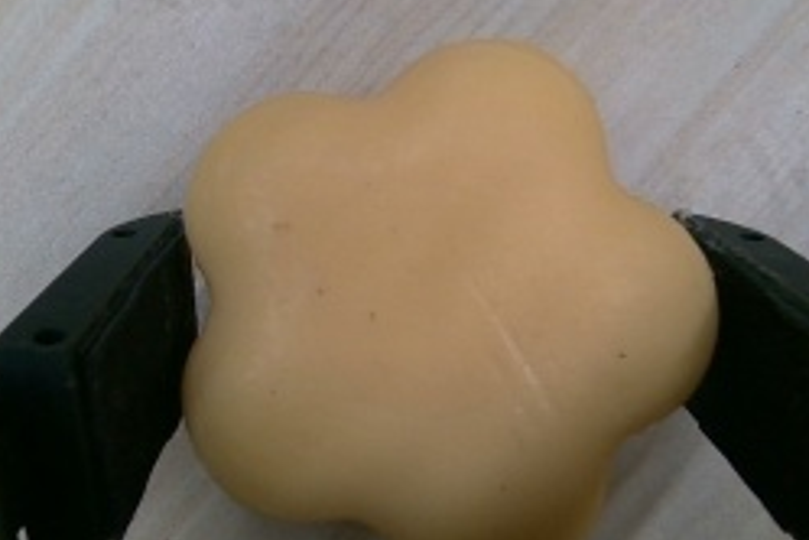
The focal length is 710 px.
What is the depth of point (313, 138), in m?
0.08
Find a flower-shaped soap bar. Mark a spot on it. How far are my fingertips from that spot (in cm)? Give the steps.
Where the fingertips would meet: at (443, 273), depth ≈ 11.2 cm
Flower-shaped soap bar: at (459, 330), depth ≈ 7.3 cm
Forward = object depth − fingertip depth = 7.3 − 11.2 = -3.9 cm
Right of the fingertips ≈ -0.2 cm
Down from the fingertips ≈ 0.5 cm
Straight-line distance = √(forward² + right² + down²) = √((-3.9)² + (-0.2)² + 0.5²) = 3.9 cm
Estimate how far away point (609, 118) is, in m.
0.11
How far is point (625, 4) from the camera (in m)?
0.11
